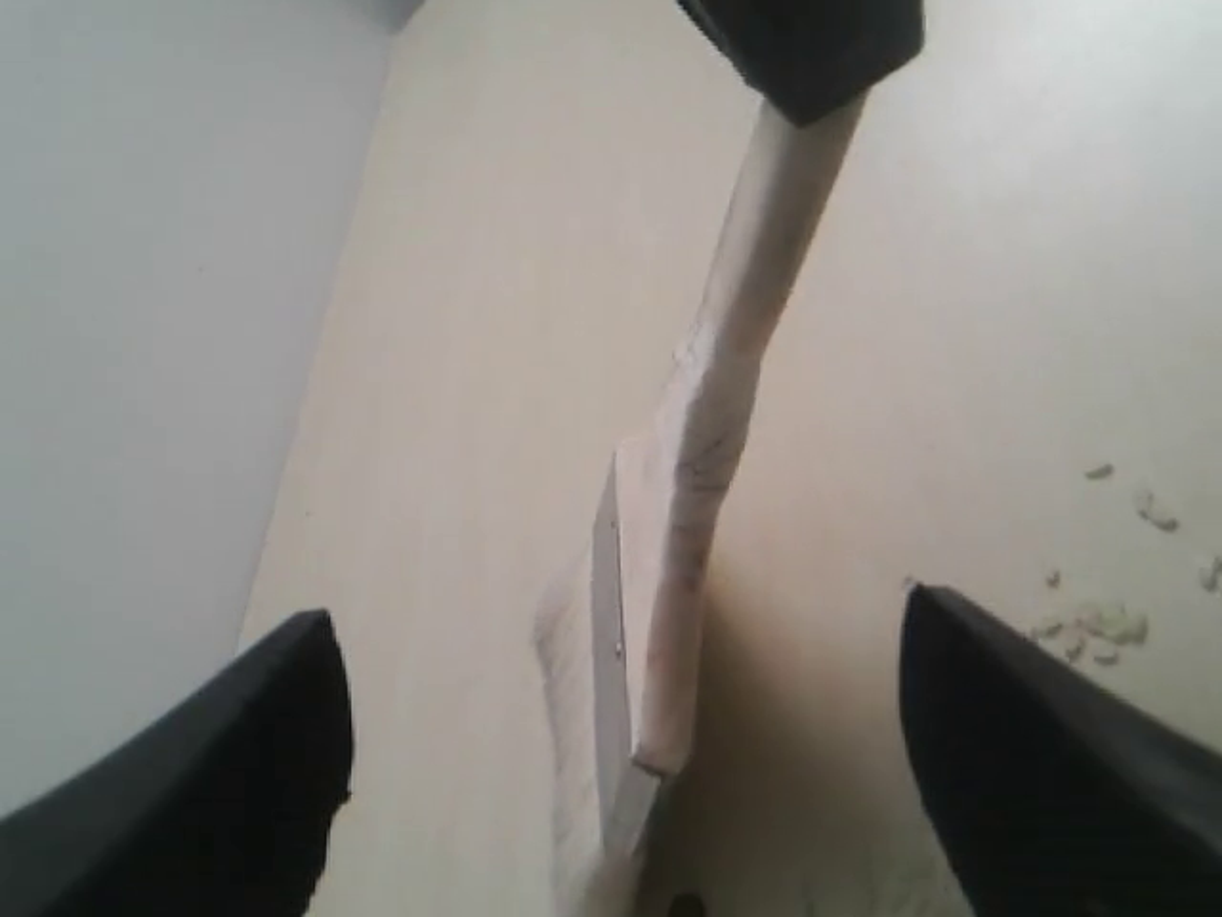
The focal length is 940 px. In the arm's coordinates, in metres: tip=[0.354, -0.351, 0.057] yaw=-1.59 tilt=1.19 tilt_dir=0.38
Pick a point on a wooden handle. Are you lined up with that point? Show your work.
Wooden handle: pixel (684, 463)
Spot straight below the gripper: (943, 812)
Gap right in the image ≈ -0.004 m
Gap up in the image ≈ 0.045 m
Image right, in the arm's axes = (cos(yaw), sin(yaw)) = (cos(-1.59), sin(-1.59)) = (-0.019, -1.000)
Image up, in the arm's axes = (-sin(yaw), cos(yaw)) = (1.000, -0.019)
Move = gap right · image right + gap up · image up = -0.004 · (-0.019, -1.000) + 0.045 · (1.000, -0.019) = (0.045, 0.003) m
Goal = tip + move = (0.354, -0.351) + (0.045, 0.003) = (0.399, -0.348) m
Distance to move = √(0.045² + 0.003²) = 0.045 m
Lined up (within 0.02 m)? 0.045 ≥ 0.02, so no
